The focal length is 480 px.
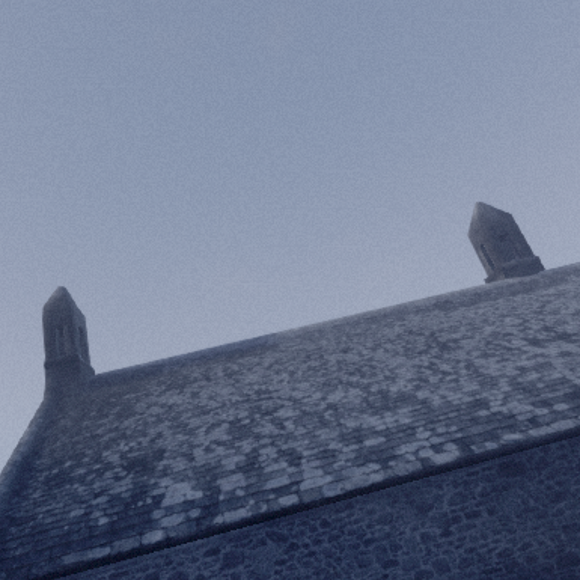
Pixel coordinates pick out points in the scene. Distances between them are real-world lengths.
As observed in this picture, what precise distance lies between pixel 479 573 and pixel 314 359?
7.96m

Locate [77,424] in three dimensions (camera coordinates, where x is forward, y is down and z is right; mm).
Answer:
(14805, 4362, -6837)

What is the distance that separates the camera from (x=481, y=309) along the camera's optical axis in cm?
1910

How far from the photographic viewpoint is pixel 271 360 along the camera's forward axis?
56.4 ft

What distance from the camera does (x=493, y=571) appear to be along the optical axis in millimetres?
10510

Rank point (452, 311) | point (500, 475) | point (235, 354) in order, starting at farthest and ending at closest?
1. point (452, 311)
2. point (235, 354)
3. point (500, 475)

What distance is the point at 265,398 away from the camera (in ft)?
48.5

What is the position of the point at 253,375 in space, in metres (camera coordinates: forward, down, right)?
(16.22, 2.99, -1.30)

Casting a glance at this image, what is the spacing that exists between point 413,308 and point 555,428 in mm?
8613

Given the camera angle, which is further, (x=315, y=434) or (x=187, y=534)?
(x=315, y=434)

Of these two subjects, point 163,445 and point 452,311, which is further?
point 452,311

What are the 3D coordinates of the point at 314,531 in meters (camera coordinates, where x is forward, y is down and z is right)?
(10.53, 5.32, 0.48)

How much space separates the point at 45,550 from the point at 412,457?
8.54m

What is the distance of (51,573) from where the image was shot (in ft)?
31.4

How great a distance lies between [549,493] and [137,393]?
1206 cm

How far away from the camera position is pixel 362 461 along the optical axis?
11.6m

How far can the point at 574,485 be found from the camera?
1141cm

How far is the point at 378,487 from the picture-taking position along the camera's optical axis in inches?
428

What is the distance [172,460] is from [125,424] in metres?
2.77

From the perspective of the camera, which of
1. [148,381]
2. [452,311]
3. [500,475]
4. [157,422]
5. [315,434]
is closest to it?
[500,475]

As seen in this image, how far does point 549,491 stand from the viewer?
37.1 ft

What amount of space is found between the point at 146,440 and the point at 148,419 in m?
1.10

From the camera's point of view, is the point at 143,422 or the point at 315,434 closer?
the point at 315,434
